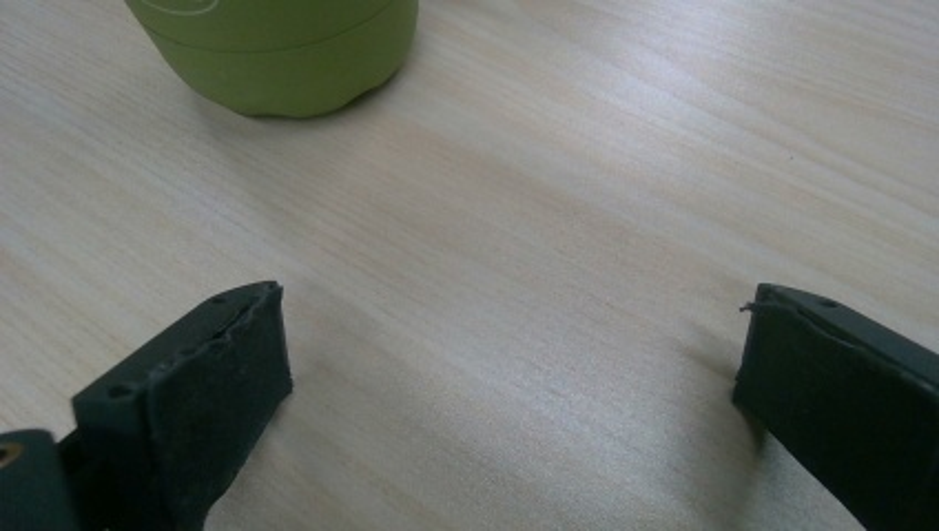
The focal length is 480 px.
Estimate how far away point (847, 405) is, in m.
0.066
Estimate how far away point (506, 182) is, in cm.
12.2
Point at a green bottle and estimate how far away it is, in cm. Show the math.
Position in the image: (282, 58)
Endpoints: (164, 58), (404, 58)
Span in pixels = 404 - 164 = 240 px
Physical span ~ 5.7 cm
Depth = focal length * physical span / span in pixels = 480 * 5.7 / 240 = 11.4 cm
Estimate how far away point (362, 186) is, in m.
0.121
